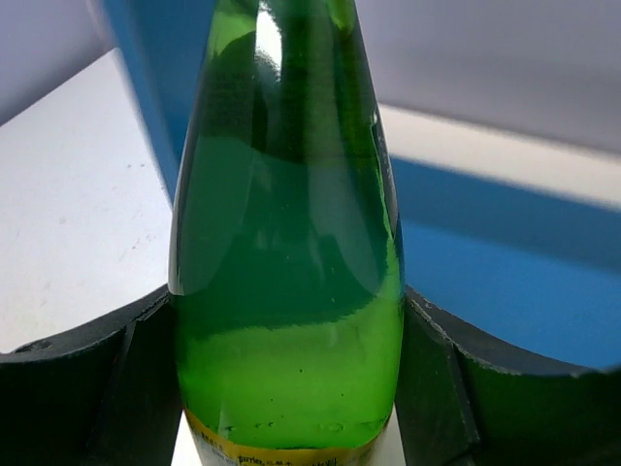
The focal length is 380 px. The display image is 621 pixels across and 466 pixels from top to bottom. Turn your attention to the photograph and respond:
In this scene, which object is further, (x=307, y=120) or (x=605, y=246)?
(x=605, y=246)

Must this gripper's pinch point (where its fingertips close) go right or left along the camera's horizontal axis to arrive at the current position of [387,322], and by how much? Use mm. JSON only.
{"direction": "right", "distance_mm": 25}

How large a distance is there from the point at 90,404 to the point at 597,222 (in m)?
0.408

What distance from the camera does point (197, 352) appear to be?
8.7 cm

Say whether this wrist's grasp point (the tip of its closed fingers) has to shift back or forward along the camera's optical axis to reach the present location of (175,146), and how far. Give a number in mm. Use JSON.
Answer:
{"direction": "forward", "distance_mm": 29}

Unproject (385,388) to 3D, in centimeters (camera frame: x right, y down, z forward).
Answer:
(1.9, 3.8, 9.3)

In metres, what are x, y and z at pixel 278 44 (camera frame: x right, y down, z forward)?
(-0.006, -0.039, 0.077)

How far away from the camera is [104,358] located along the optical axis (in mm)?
75

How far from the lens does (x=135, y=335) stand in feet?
0.287

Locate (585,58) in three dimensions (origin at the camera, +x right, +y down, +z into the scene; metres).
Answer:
(0.261, -0.167, 0.355)

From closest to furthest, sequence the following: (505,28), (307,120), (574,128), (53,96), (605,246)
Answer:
(307,120) < (605,246) < (505,28) < (574,128) < (53,96)

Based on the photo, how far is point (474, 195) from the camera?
0.357 m

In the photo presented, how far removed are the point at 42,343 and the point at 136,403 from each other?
0.082 feet

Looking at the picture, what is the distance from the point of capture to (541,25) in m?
0.347

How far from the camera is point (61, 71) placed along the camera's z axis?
48.0 cm

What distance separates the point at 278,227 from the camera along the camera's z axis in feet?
0.257

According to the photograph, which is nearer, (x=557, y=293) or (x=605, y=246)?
(x=557, y=293)

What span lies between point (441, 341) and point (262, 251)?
0.044 meters

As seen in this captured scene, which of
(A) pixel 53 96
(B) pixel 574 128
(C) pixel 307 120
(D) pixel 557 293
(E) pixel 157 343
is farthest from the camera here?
(A) pixel 53 96

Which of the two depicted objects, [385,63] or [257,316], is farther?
[385,63]

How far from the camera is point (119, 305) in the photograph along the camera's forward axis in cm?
28.4

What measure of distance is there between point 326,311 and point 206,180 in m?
0.038

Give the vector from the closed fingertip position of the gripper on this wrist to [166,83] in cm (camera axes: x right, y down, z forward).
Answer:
(-5.5, -8.2, 1.0)

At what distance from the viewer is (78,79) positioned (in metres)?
0.474

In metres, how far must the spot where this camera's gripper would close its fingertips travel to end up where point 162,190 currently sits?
0.255

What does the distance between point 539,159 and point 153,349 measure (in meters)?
0.429

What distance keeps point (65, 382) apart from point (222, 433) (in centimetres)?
3.8
